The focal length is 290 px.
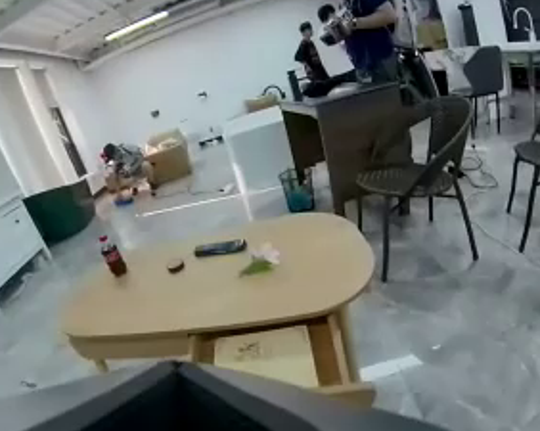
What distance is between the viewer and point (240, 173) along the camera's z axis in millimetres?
2660

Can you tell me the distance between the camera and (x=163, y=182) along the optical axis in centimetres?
401.2

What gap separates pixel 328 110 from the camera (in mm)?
1450

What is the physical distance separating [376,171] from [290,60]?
463.3 centimetres

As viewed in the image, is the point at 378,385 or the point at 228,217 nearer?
the point at 378,385

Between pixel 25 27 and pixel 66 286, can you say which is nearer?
pixel 66 286

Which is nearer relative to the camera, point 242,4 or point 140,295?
point 140,295

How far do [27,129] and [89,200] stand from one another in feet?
5.093

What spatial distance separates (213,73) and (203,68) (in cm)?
20.8

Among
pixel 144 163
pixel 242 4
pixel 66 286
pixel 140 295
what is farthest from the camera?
pixel 242 4

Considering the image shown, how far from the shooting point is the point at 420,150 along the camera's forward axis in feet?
8.924

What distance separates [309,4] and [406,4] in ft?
13.669

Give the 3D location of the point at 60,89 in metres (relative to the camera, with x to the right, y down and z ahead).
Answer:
(-3.573, -2.358, 4.034)

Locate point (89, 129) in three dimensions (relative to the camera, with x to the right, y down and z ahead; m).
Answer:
(-3.358, -1.723, 4.697)

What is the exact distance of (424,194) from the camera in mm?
1141

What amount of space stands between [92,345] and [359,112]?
5.043 feet

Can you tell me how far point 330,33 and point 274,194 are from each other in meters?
1.322

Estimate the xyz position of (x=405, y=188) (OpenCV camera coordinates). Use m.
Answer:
(0.553, -0.109, 1.203)

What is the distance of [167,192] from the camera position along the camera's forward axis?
3497 mm

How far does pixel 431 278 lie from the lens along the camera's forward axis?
4.173ft

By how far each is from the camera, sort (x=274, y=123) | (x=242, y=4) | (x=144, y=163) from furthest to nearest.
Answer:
(x=242, y=4) → (x=144, y=163) → (x=274, y=123)

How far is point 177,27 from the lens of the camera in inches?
181.60

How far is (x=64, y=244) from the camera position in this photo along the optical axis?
2.714 metres
